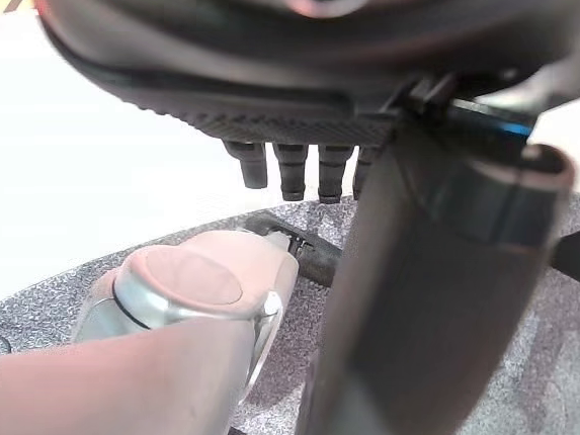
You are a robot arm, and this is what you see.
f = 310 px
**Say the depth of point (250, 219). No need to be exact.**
52 cm

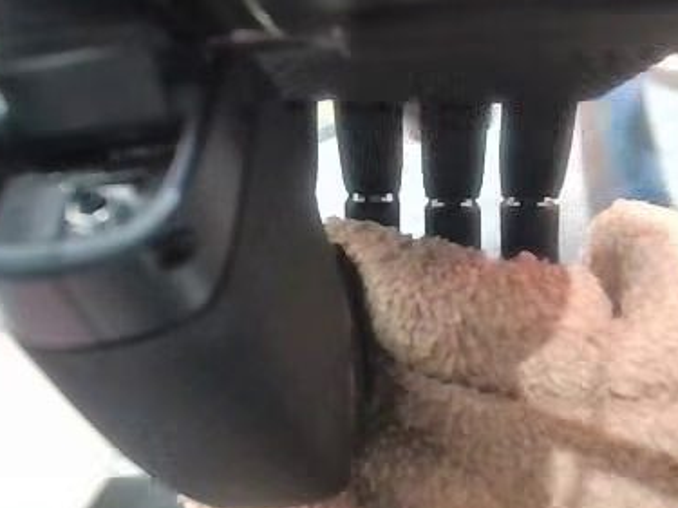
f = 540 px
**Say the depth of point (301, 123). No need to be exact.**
7 cm

